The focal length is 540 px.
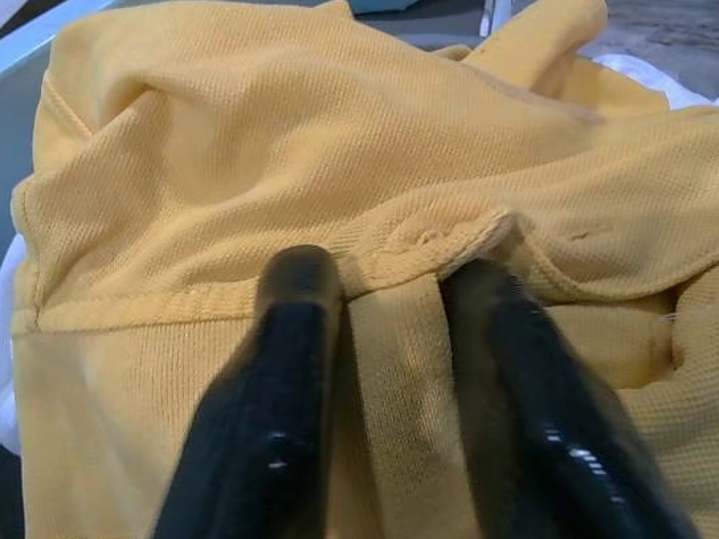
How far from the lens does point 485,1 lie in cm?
68.7

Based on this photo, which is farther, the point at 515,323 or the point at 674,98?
the point at 674,98

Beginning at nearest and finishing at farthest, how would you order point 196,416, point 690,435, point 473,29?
1. point 196,416
2. point 690,435
3. point 473,29

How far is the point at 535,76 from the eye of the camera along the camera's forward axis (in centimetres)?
20.3

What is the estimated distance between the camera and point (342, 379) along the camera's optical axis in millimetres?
88

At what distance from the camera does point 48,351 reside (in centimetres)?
14.3

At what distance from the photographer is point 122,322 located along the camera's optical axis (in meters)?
0.12

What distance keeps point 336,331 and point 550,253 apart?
4.7cm

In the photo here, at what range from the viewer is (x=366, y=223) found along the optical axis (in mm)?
108

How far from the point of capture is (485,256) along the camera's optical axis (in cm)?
9.5

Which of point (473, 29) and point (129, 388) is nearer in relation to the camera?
point (129, 388)

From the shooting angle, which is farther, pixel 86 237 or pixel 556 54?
pixel 556 54

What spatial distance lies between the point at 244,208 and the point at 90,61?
79 mm

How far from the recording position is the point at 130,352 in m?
0.12

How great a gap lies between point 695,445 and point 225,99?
0.11 metres

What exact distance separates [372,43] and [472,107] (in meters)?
0.03

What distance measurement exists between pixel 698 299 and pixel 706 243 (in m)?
0.01

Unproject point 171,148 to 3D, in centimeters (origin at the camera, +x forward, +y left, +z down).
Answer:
(13.7, 4.9, -3.1)

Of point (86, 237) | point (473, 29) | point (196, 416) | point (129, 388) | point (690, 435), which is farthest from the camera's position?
point (473, 29)

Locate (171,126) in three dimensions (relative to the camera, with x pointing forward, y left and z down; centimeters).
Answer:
(13.6, 4.8, -3.6)

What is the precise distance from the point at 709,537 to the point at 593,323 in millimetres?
36

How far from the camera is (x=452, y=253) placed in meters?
0.09

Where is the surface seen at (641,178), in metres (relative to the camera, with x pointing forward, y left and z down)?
(0.116, -0.061, -0.020)
